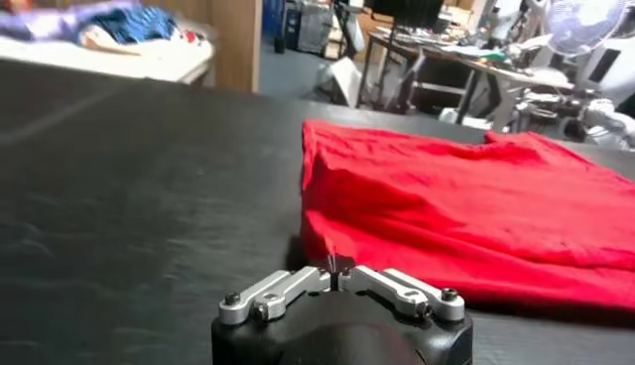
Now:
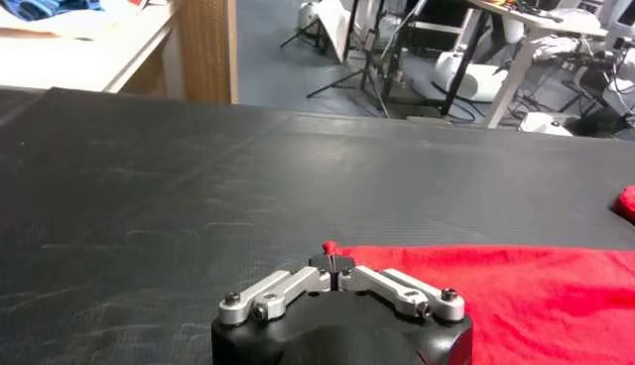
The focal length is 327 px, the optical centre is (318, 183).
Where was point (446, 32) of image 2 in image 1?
[452, 92]
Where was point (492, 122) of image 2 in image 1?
hidden
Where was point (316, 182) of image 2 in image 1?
[295, 126]
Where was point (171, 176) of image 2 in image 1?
[211, 114]
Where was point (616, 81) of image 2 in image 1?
[588, 128]
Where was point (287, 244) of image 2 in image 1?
[273, 143]
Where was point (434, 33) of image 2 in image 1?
[440, 93]
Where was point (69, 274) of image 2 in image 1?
[161, 137]
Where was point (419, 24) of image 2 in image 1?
[426, 85]
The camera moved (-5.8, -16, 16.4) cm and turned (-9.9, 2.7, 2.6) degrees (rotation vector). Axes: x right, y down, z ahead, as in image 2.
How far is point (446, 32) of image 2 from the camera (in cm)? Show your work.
Match in image 1: (452, 92)
Lens distortion: small
Corrected for the turn = (452, 92) rotated by (9.9, -2.7, -2.6) degrees = (437, 24)
Shift in x = 437 − 446 = -9 px, too small to triangulate
Depth by eye ≈ 343.3 cm
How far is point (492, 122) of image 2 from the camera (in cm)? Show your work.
Match in image 1: hidden, so can't triangulate
Depth by eye ≈ 162.9 cm
